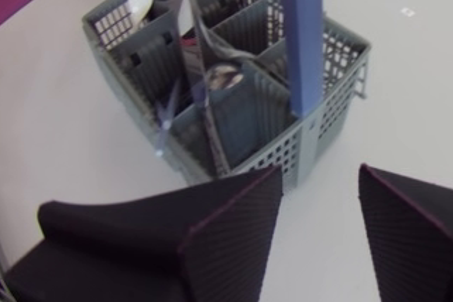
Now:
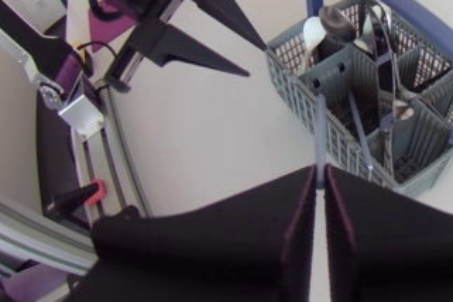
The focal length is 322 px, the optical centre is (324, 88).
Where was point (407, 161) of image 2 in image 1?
hidden
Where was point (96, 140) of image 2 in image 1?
out of view
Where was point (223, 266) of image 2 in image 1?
on the gripper
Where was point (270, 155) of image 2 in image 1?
[103, 158]
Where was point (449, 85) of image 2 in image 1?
hidden
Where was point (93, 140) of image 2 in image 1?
out of view
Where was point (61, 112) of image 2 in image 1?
out of view
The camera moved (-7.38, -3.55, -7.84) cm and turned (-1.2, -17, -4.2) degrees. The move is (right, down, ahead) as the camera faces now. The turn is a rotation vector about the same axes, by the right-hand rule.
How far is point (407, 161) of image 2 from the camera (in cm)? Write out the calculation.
Match in image 1: hidden, so can't triangulate
Depth ≈ 37.0 cm
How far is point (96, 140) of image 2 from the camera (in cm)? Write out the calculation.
Match in image 1: out of view, so can't triangulate
Depth ≈ 39.5 cm
